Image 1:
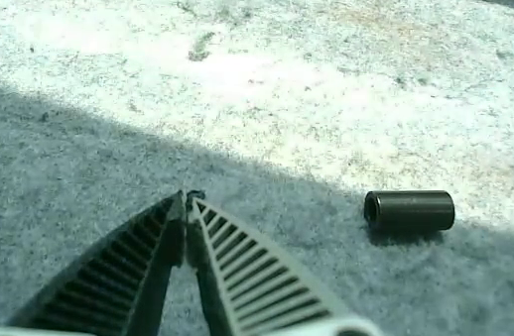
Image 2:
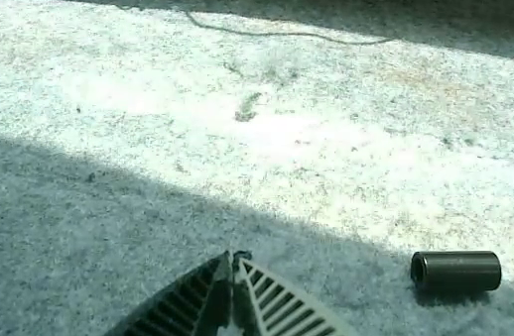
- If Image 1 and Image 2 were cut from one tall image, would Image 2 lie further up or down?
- up
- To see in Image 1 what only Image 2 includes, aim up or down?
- up
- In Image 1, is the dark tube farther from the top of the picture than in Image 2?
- no
